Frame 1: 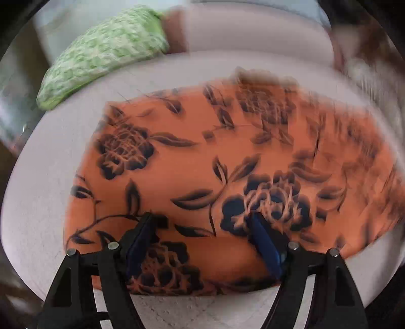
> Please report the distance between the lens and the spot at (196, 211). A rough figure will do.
Looks like 0.12 meters.
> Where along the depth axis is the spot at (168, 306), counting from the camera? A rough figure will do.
Estimated at 0.10 meters.
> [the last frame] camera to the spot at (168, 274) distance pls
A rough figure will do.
I'd say 0.09 meters.
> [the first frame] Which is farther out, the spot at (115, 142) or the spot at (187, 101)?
My answer is the spot at (187, 101).
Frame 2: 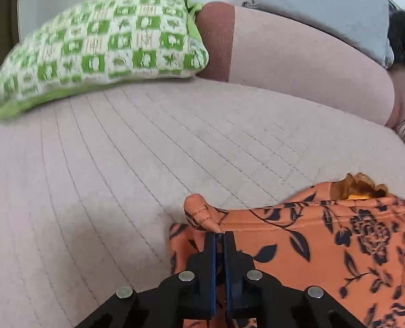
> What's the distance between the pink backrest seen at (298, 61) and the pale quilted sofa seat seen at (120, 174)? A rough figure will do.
Straight line: 0.58 meters.
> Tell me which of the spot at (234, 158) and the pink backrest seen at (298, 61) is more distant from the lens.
I'd go with the pink backrest seen at (298, 61).
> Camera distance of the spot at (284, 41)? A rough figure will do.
That's 0.49 meters.
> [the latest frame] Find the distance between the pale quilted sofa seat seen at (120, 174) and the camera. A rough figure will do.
Approximately 0.24 meters.
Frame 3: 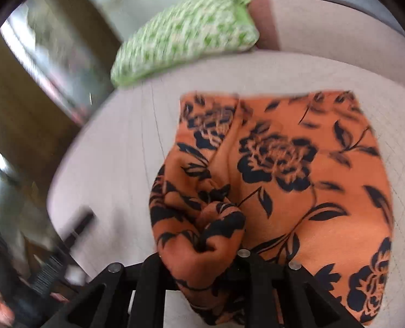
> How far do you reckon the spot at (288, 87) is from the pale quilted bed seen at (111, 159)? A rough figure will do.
About 0.45 meters apart.
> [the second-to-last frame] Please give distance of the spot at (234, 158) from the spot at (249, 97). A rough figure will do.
~0.24 meters
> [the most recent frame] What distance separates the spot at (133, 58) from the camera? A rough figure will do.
About 0.49 meters from the camera.
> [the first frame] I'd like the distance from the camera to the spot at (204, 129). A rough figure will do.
0.16 meters, roughly.
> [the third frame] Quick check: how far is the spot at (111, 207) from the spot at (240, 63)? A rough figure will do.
Around 0.53 meters, point to point.
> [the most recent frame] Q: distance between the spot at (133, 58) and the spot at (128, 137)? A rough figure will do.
Approximately 0.36 meters.
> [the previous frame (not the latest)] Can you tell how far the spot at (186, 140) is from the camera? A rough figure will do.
Depth: 0.30 meters.
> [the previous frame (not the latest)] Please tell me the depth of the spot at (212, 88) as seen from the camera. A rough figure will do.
Roughly 0.47 meters from the viewpoint.
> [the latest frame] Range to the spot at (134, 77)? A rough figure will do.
Somewhere near 0.55 meters.
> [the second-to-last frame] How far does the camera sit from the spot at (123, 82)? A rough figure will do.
Estimated at 0.43 meters.
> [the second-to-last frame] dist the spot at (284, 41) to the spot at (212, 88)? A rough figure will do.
0.29 meters
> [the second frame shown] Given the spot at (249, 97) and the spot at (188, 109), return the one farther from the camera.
The spot at (249, 97) is further away.
